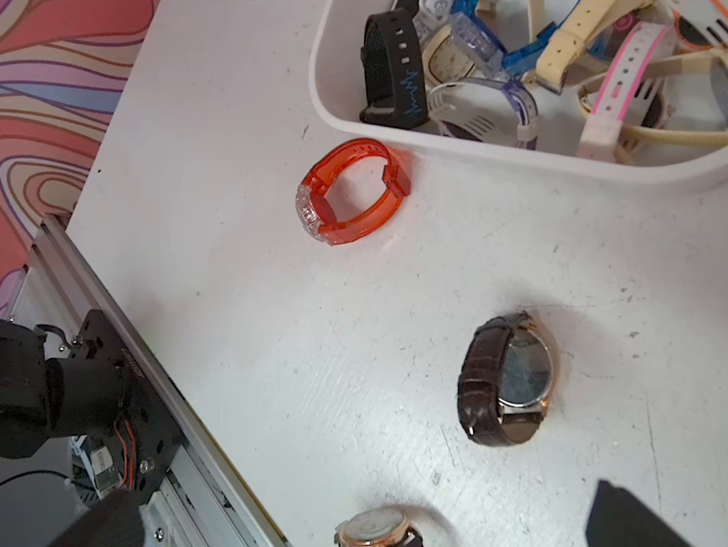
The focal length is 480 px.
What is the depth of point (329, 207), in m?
0.347
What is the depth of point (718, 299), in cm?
22.0
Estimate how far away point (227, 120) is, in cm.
45.6
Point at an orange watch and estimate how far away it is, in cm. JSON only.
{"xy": [334, 230], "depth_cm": 32.6}
